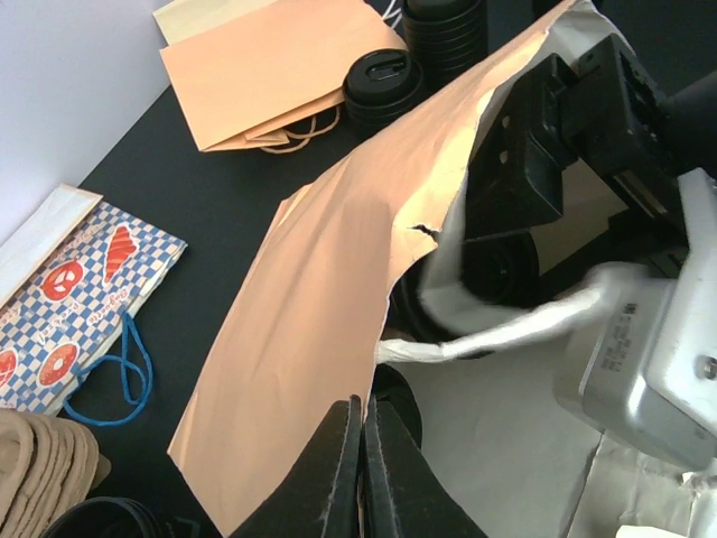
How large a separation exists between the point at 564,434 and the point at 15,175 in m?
0.691

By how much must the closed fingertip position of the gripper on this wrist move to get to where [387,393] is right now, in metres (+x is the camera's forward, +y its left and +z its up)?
(0.207, -0.018, -0.051)

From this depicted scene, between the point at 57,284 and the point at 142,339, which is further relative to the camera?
the point at 57,284

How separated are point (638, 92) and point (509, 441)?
0.253m

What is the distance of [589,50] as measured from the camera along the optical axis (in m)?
0.150

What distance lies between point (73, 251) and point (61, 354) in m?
0.136

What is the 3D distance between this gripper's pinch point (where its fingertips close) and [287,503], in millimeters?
43

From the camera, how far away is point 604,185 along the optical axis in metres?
0.148

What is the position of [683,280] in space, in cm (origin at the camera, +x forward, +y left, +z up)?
(10.9, -8.1, -0.2)

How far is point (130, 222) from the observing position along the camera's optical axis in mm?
527

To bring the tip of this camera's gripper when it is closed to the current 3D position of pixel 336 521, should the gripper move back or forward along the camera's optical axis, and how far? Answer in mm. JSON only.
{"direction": "back", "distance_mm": 42}

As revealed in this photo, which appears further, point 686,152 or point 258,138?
point 258,138

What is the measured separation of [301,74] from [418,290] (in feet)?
1.332

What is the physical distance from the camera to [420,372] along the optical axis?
358mm

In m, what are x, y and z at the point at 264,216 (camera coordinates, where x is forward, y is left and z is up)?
(0.486, 0.106, 0.061)

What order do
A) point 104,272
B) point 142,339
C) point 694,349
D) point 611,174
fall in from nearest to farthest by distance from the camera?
1. point 694,349
2. point 611,174
3. point 142,339
4. point 104,272

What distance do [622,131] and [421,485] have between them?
112 millimetres

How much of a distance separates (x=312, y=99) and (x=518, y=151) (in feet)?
1.313

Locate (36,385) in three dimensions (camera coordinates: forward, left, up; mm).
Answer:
(440, 329, -115)

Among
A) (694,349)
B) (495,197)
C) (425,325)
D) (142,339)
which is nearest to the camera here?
(694,349)

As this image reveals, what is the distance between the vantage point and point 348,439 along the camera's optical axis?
0.074 metres

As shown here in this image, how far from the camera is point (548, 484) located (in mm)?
296

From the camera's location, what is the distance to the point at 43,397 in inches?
16.80

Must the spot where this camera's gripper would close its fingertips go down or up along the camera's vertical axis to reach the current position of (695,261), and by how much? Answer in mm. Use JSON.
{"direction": "up", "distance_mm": 36}

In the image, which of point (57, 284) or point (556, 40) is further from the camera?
point (57, 284)

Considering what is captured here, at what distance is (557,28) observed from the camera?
154 millimetres

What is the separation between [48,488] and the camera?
12.14 inches
